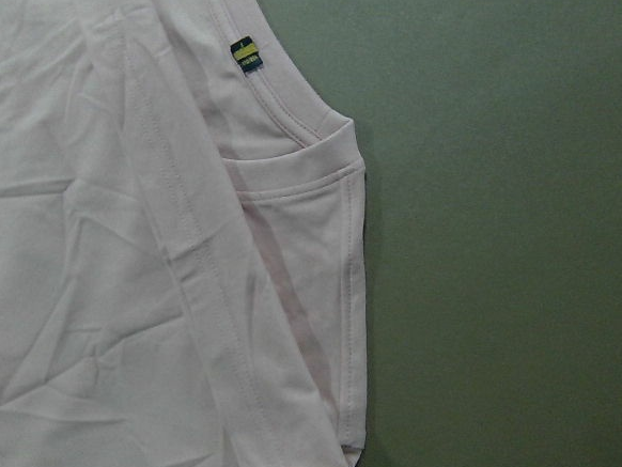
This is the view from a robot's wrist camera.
Relative to the spot at pixel x=576, y=29, the spot at pixel x=3, y=347 is further back by four centimetres.
The spot at pixel x=182, y=385 sits twenty-five centimetres from the camera.
Measured from the camera, the spot at pixel x=234, y=390 is twenty-four centimetres away.
